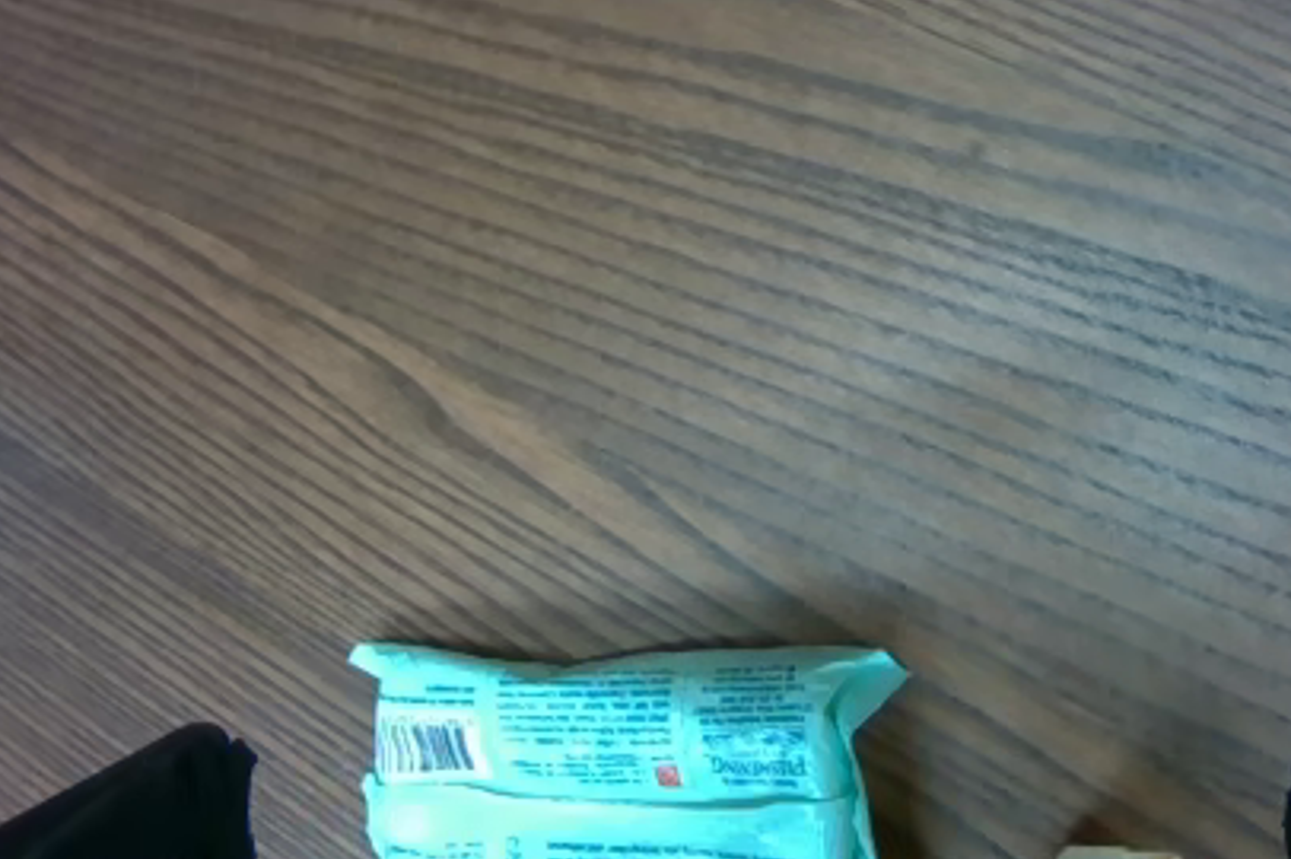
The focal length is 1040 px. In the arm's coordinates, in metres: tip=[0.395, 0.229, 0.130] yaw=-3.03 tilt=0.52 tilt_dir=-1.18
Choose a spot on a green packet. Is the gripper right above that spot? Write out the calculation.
Green packet: pixel (618, 803)
Going straight down, the gripper lands at: (895, 603)
Error right in the image ≈ -0.056 m
Error up in the image ≈ -0.039 m
Image right, in the arm's axes = (cos(yaw), sin(yaw)) = (cos(-3.03), sin(-3.03)) = (-0.994, -0.111)
Image up, in the arm's axes = (-sin(yaw), cos(yaw)) = (0.111, -0.994)
Move = error right × image right + error up × image up = -0.056 × (-0.994, -0.111) + (-0.039) × (0.111, -0.994) = (0.051, 0.045) m
New position = tip + move = (0.395, 0.229) + (0.051, 0.045) = (0.446, 0.274) m
Distance to move = √(0.051² + 0.045²) = 0.068 m
Lined up (within 0.02 m)? 0.068 ≥ 0.02, so no
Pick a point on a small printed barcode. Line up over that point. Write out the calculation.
Small printed barcode: pixel (427, 746)
Going straight down, the gripper lands at: (895, 603)
Error right in the image ≈ -0.102 m
Error up in the image ≈ -0.032 m
Image right, in the arm's axes = (cos(yaw), sin(yaw)) = (cos(-3.03), sin(-3.03)) = (-0.994, -0.111)
Image up, in the arm's axes = (-sin(yaw), cos(yaw)) = (0.111, -0.994)
Move = error right × image right + error up × image up = -0.102 × (-0.994, -0.111) + (-0.032) × (0.111, -0.994) = (0.098, 0.043) m
New position = tip + move = (0.395, 0.229) + (0.098, 0.043) = (0.493, 0.272) m
Distance to move = √(0.098² + 0.043²) = 0.107 m
Lined up before the move (within 0.02 m)? 0.107 ≥ 0.02, so no
